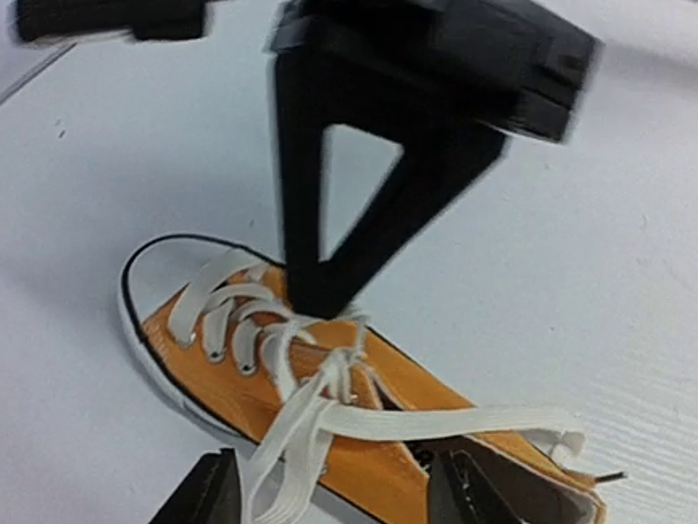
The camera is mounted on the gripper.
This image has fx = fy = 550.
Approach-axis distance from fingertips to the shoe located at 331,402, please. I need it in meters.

0.067

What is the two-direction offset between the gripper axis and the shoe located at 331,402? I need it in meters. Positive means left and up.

0.004, -0.052

